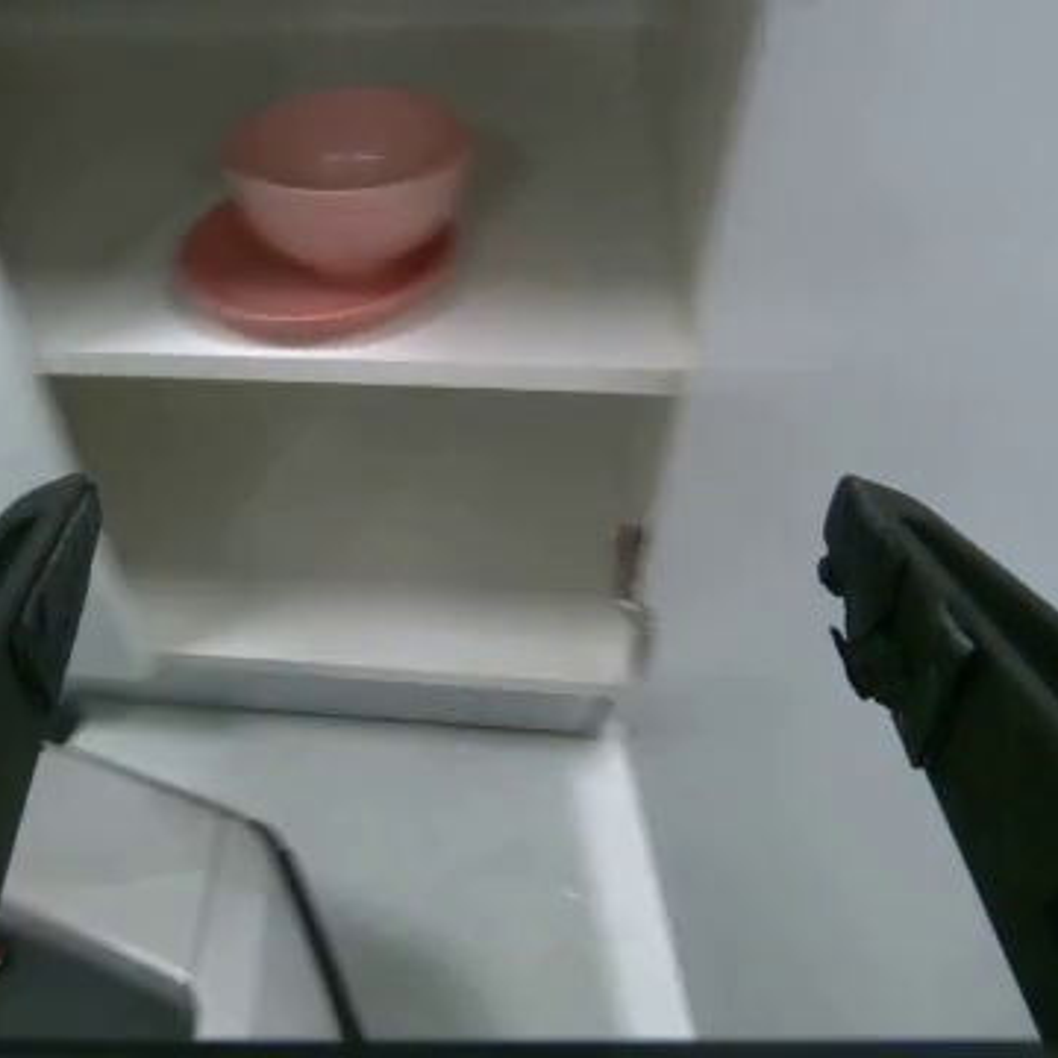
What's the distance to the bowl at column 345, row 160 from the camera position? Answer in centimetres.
59.1 cm.

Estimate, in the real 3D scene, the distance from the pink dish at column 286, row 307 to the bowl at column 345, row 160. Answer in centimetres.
12.5 cm.

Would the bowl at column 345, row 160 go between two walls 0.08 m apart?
No.

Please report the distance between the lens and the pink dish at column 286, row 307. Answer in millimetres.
531 mm.

